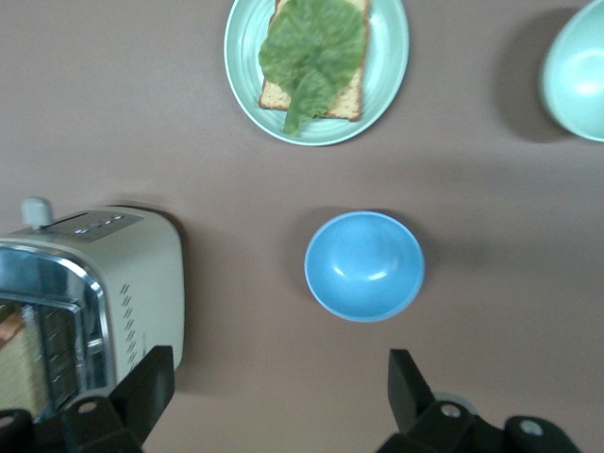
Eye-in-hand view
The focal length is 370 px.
(1) Which one is more distant from the lens: pixel x=300, y=294 or pixel x=445, y=30?
Solution: Pixel x=300, y=294
(2) Checking: how far is pixel x=106, y=121 from pixel x=222, y=440?
Solution: 508 mm
(3) Tell me if pixel x=106, y=121 is nearer to the camera than 200 mm.
Solution: Nope
